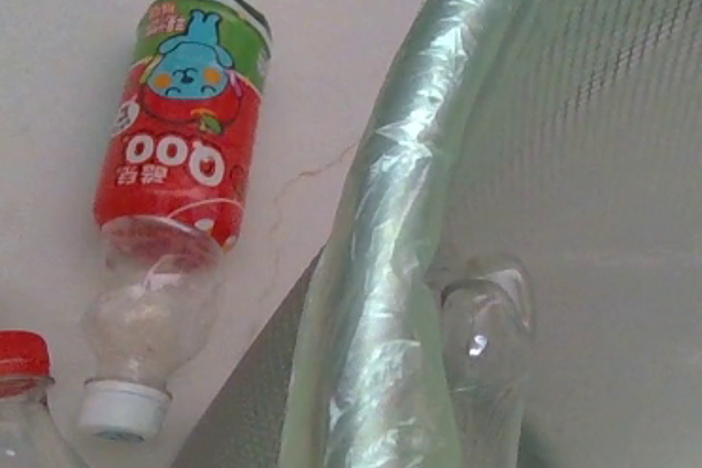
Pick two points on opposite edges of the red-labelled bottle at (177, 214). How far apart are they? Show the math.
Real size ≈ 5.8 cm
Endpoints: (95, 200), (240, 225)
Size in pixels = √((240 − 95)² + (225 − 200)²) = 147 px
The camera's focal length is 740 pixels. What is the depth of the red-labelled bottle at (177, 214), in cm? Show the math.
Distance from the camera = focal length × real size ÷ size in pixels = 740 × 5.8 ÷ 147 = 29.2 cm
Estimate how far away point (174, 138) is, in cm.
30.4
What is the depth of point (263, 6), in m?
0.429
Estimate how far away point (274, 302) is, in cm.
36.5
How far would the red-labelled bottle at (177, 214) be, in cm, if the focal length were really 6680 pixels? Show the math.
Distance from the camera = focal length × real size ÷ size in pixels = 6680 × 5.8 ÷ 147 = 263.6 cm
